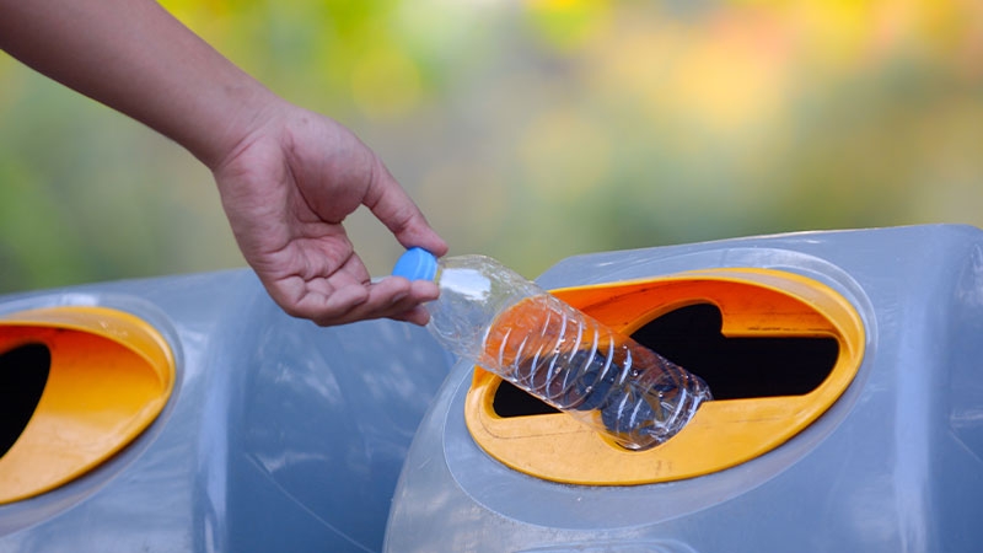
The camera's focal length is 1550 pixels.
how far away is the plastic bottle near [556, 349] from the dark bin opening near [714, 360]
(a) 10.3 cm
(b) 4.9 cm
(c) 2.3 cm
(a)

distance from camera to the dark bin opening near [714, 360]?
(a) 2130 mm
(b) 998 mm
(b)

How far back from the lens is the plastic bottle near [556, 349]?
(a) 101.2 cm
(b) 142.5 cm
(a)

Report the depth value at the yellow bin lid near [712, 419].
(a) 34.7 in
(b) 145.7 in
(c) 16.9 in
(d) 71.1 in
(a)

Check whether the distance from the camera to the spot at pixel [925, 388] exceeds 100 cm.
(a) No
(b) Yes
(a)

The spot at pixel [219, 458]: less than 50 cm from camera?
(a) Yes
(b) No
(b)

